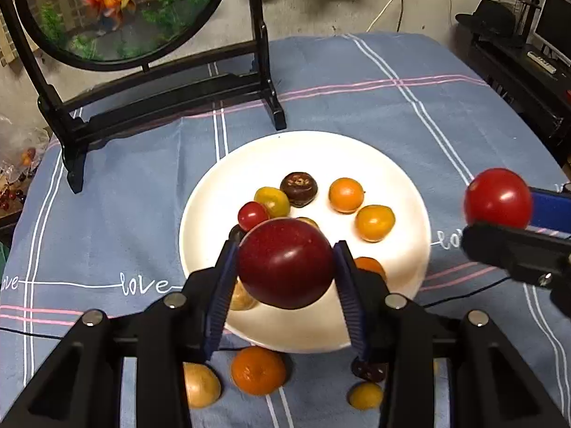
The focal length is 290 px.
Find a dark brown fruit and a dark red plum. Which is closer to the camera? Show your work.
Dark brown fruit: at (298, 188), depth ≈ 31.0 cm
Dark red plum: at (285, 268), depth ≈ 9.9 cm
Compare the depths: 9.9 < 31.0
Closer: dark red plum
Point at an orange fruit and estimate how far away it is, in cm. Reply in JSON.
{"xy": [257, 370], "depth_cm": 18.8}
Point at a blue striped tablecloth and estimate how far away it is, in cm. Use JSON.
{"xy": [424, 112], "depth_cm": 40.5}
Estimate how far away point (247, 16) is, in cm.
93.2
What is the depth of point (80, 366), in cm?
4.3
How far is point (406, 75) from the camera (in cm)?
46.1
